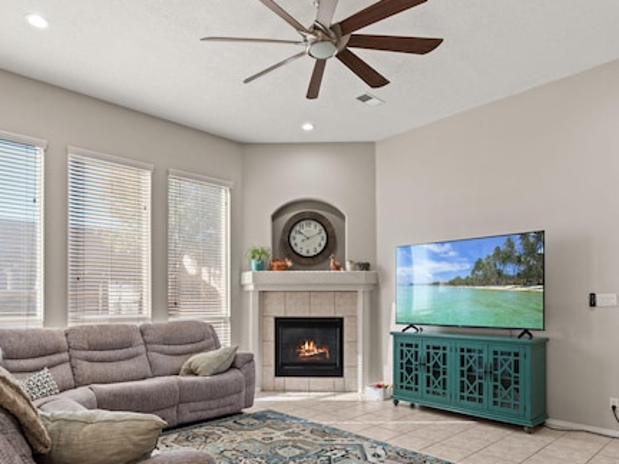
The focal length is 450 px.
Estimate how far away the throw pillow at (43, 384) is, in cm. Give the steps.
Endpoints: (25, 392), (54, 378)
True size ≈ 25.1 cm
Size in pixels = √((54 - 25)² + (392 - 378)²) = 32 px
Depth = focal length × true size / size in pixels = 450 × 25.1 / 32 = 353.0 cm
